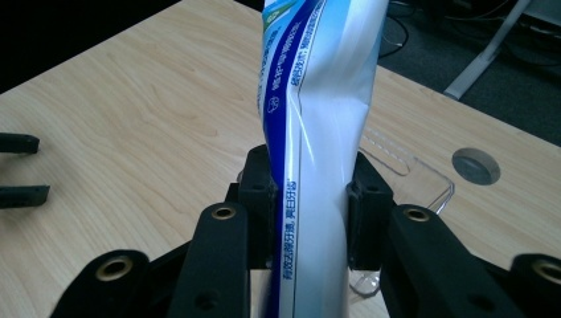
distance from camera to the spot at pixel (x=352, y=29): 8.2 centimetres
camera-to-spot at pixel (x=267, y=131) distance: 8.9 centimetres
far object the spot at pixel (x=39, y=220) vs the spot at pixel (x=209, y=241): the spot at pixel (x=39, y=220)
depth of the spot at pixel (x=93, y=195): 30.9 centimetres
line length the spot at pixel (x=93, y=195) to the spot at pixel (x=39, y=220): 5.4 centimetres
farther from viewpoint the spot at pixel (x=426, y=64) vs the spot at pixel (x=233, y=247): the spot at pixel (x=426, y=64)
